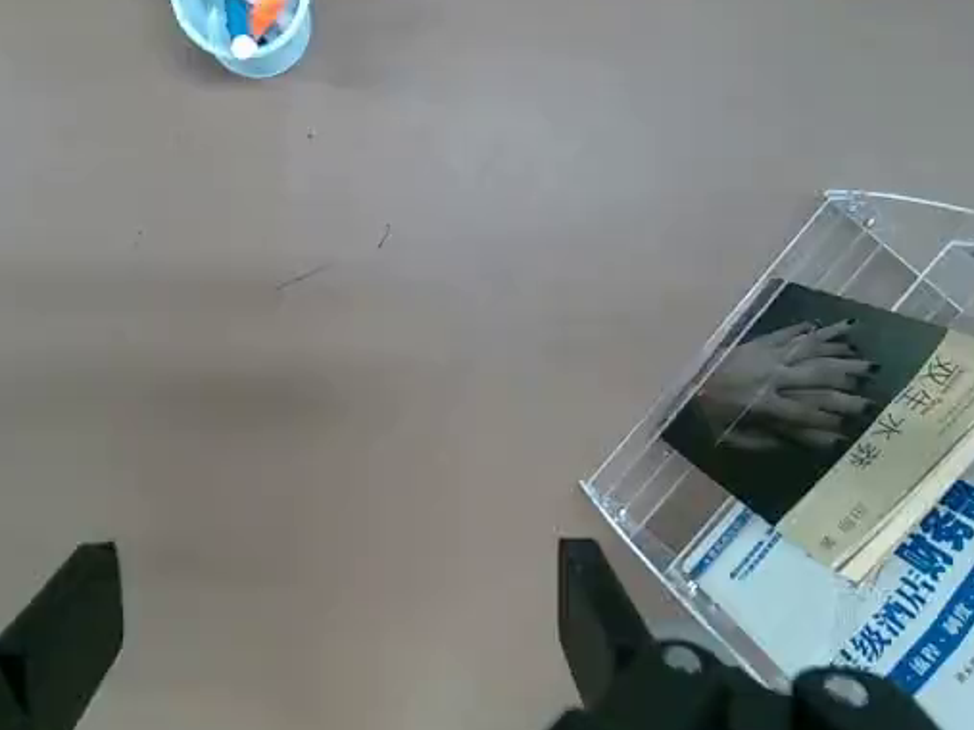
the book near <842, 413> lateral offset from jaws:
Right by 302 mm
